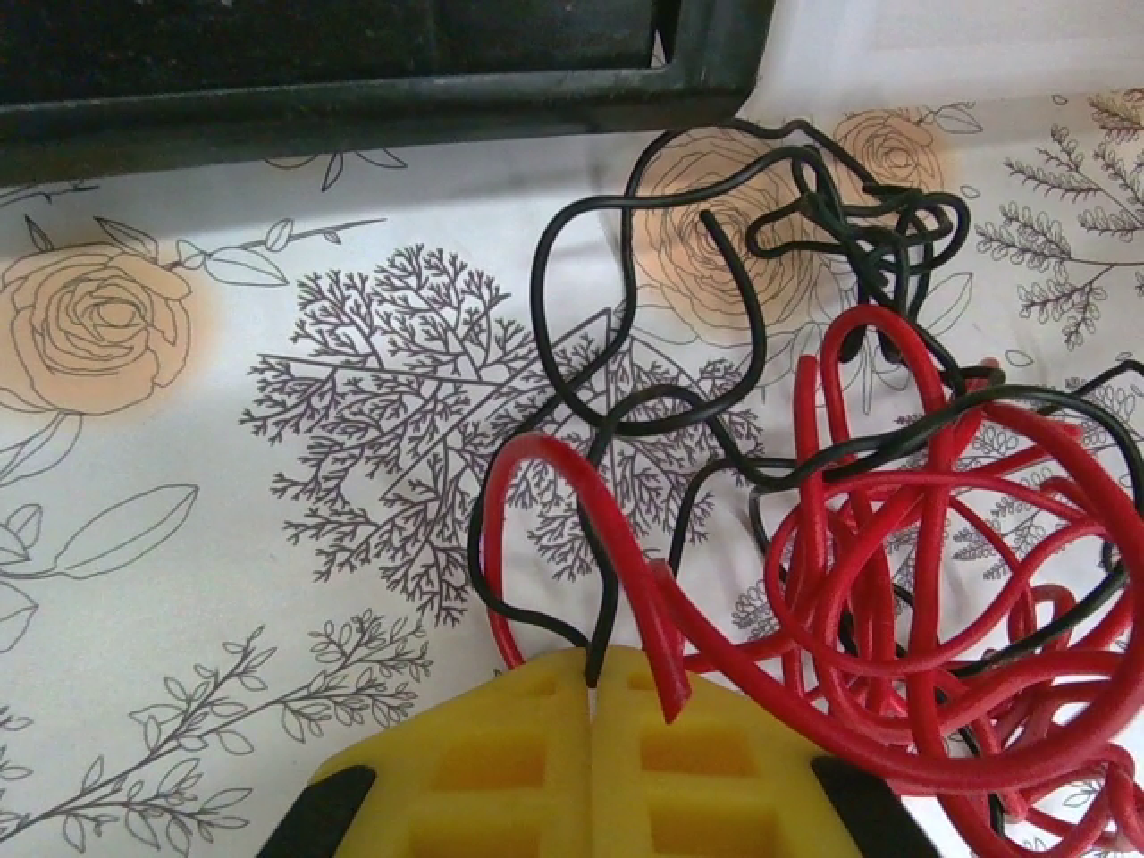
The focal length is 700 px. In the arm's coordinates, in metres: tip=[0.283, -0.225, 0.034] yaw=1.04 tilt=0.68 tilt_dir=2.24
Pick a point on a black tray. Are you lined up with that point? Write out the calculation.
Black tray: at (117, 126)
Spot straight below the gripper: (558, 664)
Offset right in the picture: about -0.057 m
Offset up in the picture: about 0.066 m
Picture right, in the arm's axes = (cos(yaw), sin(yaw)) = (cos(1.04), sin(1.04)) = (0.506, 0.862)
Picture up, in the arm's axes = (-sin(yaw), cos(yaw)) = (-0.862, 0.506)
Move = offset right * picture right + offset up * picture up = -0.057 * (0.506, 0.862) + 0.066 * (-0.862, 0.506) = (-0.086, -0.016) m
Goal = tip + move = (0.283, -0.225) + (-0.086, -0.016) = (0.197, -0.241) m
Distance to move = sqrt((-0.086)^2 + (-0.016)^2) = 0.087 m
Lined up (within 0.02 m)? 0.087 >= 0.02, so no
